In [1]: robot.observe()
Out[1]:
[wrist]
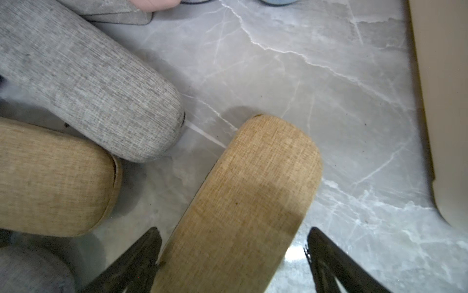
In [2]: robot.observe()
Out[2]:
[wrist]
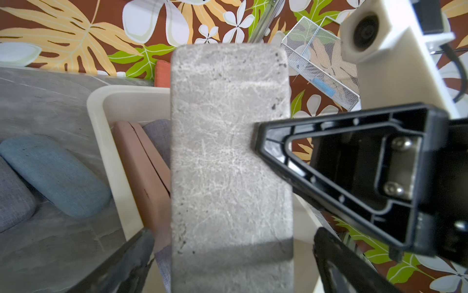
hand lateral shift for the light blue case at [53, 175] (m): left: 0.26
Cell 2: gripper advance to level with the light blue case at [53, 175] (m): 0.13
